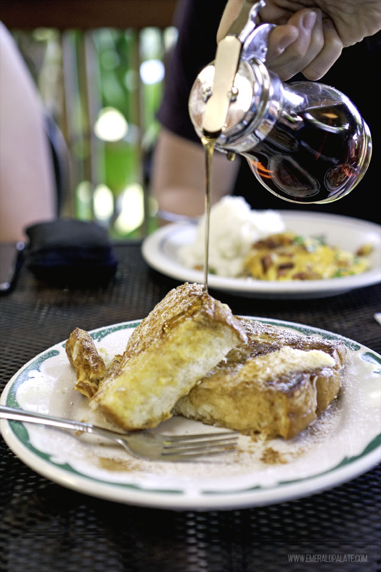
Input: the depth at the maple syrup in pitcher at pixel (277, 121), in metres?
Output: 0.554 m.
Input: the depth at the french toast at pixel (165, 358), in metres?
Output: 0.529 m.
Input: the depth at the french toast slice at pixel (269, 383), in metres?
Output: 0.531 m.
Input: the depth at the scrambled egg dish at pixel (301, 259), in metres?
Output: 0.960 m.
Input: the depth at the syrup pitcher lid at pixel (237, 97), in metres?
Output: 0.523 m.
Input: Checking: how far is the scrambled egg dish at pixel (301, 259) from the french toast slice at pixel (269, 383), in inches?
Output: 17.5 in.
